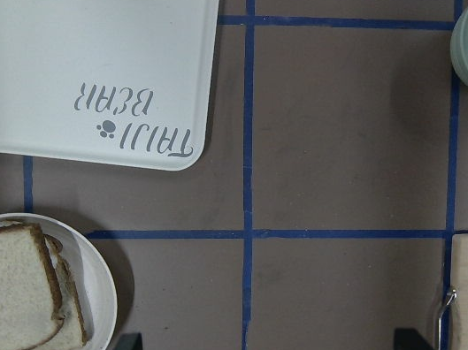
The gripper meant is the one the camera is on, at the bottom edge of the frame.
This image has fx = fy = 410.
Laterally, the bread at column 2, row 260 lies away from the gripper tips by twenty-five centimetres left.
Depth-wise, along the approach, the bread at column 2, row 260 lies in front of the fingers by twenty-five centimetres.
